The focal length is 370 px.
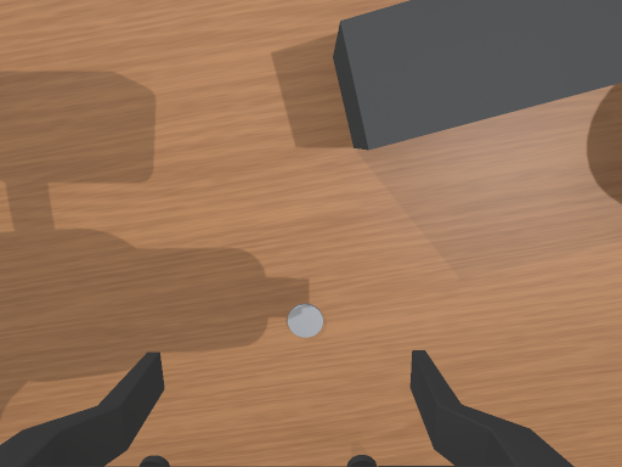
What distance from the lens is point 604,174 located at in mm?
172

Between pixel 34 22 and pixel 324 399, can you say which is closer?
pixel 34 22

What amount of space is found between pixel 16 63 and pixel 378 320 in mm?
204

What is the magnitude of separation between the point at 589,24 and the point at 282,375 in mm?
190

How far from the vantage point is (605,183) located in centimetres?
17.3

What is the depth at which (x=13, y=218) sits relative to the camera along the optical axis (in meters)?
0.180

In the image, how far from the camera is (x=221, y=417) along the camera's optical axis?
205mm

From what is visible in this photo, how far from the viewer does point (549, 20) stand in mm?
112

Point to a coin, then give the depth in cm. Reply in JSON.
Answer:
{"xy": [305, 320], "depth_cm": 18.8}

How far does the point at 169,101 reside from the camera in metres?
0.166

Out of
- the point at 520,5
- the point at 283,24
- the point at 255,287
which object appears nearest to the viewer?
the point at 520,5

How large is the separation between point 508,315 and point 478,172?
0.247ft

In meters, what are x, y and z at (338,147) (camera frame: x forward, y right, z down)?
(0.170, 0.012, -0.039)

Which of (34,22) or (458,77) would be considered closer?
(458,77)

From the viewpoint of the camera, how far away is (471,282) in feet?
0.606

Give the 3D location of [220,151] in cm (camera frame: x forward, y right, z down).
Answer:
(17.1, -4.2, -3.8)

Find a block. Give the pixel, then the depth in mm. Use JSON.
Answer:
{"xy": [469, 62], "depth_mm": 115}

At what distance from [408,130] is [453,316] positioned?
0.110 metres

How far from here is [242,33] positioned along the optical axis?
15.9 cm
